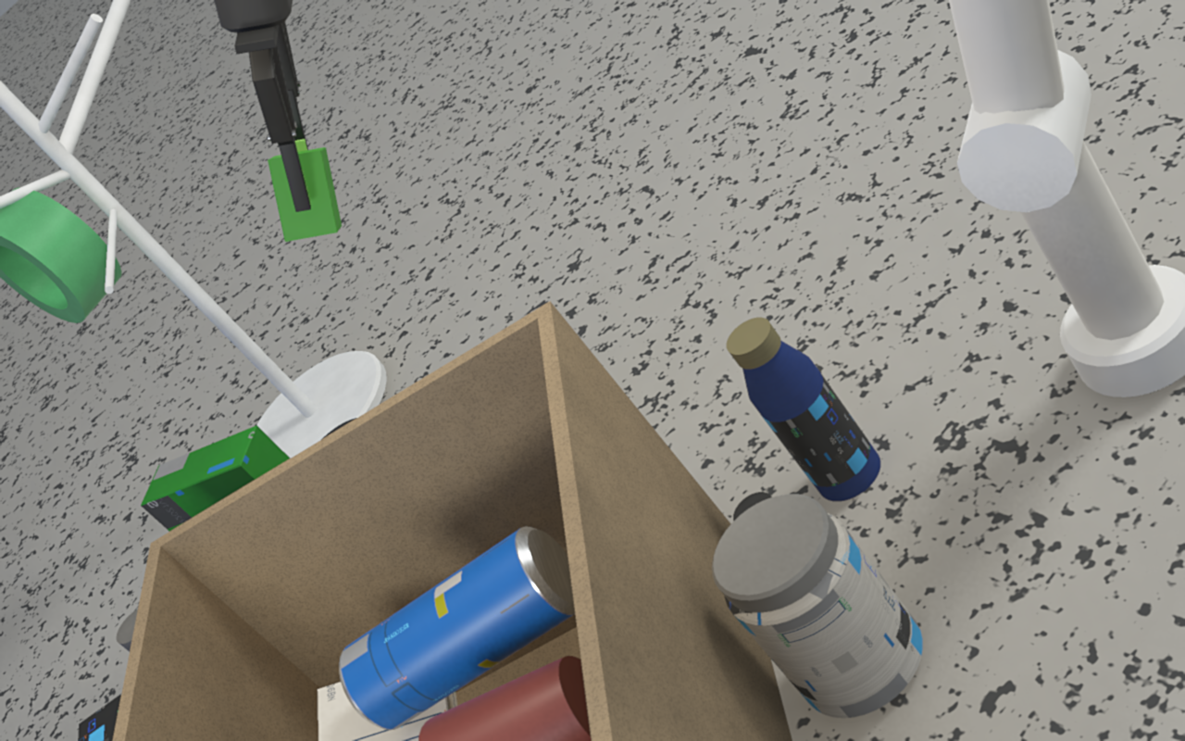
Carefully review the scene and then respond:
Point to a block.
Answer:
(318, 194)

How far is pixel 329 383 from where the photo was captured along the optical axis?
148.8cm

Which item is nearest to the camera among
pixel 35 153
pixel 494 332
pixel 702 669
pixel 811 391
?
pixel 702 669

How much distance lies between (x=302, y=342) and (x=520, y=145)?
0.971 ft

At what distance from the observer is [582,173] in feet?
4.997

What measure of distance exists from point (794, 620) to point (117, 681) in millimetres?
744

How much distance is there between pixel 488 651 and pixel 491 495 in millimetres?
170

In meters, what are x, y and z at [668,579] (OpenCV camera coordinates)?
(0.040, 0.110, 0.854)

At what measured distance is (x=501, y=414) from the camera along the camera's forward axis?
0.967 metres

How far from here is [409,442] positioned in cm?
97.2

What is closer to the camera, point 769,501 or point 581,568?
point 581,568

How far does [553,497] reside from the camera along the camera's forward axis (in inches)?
39.65

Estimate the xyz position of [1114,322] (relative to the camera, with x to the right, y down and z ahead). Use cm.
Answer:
(29.6, -2.7, 91.8)

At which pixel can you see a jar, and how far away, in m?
(817, 606), 0.831 m

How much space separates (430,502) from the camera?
100.0 cm

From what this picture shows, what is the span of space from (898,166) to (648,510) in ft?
1.524

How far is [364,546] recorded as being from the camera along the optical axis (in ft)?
3.328

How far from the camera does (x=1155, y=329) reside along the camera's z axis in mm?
914

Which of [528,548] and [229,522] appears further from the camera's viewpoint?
[229,522]
